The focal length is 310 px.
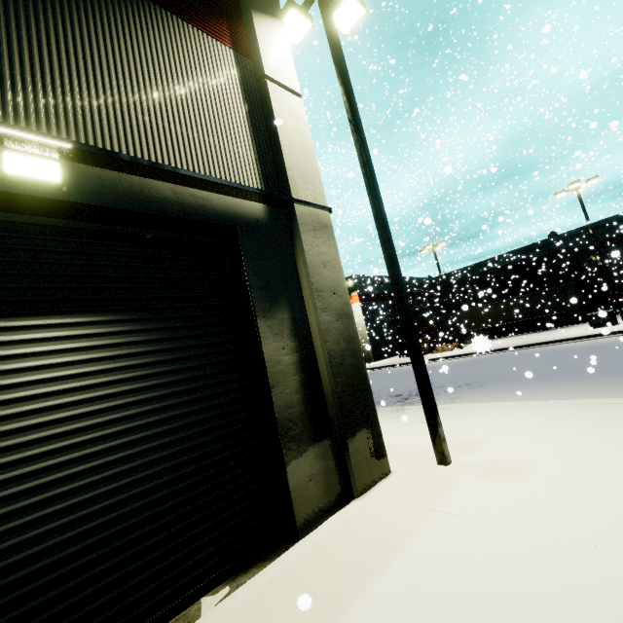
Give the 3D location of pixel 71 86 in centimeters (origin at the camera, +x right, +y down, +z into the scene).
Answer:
(-278, -261, 361)

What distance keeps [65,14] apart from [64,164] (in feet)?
6.84

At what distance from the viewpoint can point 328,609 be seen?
9.09ft

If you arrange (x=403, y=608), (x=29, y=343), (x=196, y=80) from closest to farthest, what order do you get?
(x=403, y=608) < (x=29, y=343) < (x=196, y=80)

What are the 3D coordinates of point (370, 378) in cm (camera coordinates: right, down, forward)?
(441, 499, 2331)

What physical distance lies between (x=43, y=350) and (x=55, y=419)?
687 mm

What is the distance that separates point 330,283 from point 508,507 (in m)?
3.88

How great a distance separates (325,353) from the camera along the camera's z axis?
501 centimetres

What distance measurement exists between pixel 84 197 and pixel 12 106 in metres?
1.03

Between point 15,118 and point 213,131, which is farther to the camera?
point 213,131

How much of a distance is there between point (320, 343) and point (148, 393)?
8.28 ft

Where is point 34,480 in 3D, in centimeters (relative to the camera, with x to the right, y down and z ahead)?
(-254, 155, 286)

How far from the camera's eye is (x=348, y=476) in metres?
4.76

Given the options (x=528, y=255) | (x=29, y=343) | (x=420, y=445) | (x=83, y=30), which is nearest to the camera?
(x=29, y=343)

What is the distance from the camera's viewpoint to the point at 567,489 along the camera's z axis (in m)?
3.77

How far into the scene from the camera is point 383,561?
10.6 ft

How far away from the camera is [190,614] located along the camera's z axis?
3.28 metres

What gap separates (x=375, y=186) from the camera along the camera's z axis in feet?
19.2

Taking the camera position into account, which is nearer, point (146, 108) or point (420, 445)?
point (146, 108)

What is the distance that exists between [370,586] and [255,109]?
22.9 ft

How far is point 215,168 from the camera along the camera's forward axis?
4.70 metres

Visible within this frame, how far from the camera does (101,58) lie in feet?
12.9

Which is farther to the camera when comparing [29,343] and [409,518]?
[409,518]
